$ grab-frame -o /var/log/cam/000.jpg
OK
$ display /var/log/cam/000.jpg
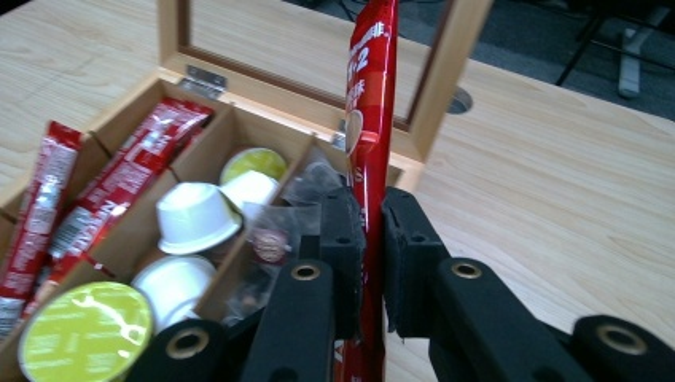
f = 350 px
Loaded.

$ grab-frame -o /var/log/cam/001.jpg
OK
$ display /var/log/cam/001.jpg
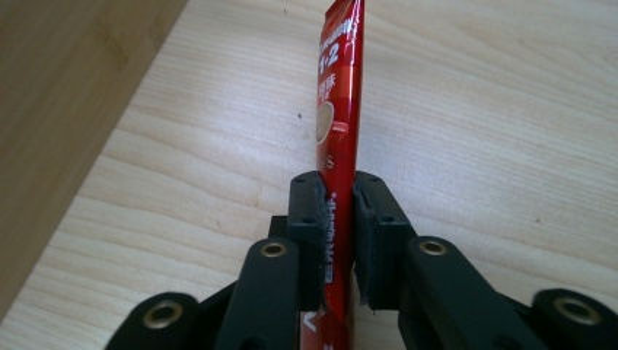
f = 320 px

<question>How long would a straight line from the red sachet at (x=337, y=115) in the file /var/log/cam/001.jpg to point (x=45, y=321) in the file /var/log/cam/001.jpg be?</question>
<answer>127 millimetres</answer>
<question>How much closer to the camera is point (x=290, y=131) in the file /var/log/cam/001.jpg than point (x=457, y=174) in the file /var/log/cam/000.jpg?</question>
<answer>184 millimetres</answer>
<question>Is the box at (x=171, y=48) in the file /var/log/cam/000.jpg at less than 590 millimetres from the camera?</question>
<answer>Yes</answer>
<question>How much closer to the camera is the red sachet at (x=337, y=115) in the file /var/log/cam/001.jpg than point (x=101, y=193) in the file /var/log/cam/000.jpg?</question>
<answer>145 millimetres</answer>
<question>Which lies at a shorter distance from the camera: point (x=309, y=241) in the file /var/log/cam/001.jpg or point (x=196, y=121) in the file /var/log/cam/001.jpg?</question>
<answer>Point (x=309, y=241) in the file /var/log/cam/001.jpg</answer>
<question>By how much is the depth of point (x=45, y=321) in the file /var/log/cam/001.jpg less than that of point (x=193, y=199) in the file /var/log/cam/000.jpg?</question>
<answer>95 millimetres</answer>
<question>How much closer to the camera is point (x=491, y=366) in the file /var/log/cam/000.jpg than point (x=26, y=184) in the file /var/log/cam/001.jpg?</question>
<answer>60 millimetres</answer>
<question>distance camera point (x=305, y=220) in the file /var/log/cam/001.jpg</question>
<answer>77 millimetres</answer>
